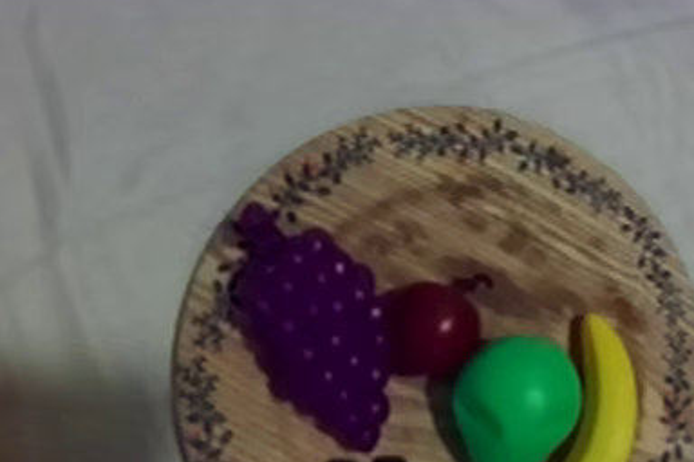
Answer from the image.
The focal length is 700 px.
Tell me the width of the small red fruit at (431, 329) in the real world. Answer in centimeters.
about 4.7 cm

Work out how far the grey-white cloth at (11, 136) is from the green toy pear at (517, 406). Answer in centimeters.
about 33.6 cm

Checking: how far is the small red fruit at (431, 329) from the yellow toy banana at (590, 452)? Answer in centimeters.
about 11.6 cm

